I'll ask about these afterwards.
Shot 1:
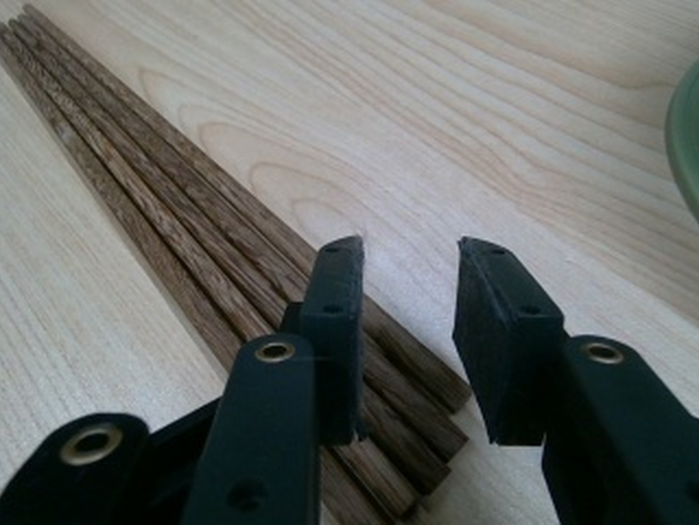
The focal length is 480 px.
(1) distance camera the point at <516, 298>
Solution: approximately 74 millimeters
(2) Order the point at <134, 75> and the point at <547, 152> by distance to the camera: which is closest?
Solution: the point at <547, 152>
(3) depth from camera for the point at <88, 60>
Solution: approximately 198 millimeters
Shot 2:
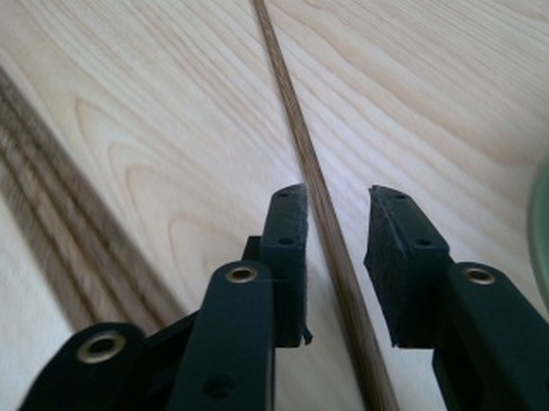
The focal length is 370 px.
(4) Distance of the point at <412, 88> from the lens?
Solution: approximately 172 millimeters
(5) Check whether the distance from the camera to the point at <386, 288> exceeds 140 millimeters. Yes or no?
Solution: no
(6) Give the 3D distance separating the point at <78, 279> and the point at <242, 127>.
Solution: approximately 84 millimeters
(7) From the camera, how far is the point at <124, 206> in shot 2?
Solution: approximately 145 millimeters
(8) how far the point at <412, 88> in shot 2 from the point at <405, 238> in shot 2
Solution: approximately 122 millimeters
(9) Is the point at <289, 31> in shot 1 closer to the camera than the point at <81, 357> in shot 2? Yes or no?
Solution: no
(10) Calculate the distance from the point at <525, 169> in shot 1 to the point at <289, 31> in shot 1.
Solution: approximately 117 millimeters
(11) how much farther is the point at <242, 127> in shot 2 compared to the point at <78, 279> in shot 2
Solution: approximately 31 millimeters
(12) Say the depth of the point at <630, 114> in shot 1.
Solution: approximately 158 millimeters
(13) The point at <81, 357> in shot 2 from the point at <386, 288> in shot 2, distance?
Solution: approximately 60 millimeters
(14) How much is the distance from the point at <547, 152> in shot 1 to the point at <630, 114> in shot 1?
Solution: approximately 36 millimeters
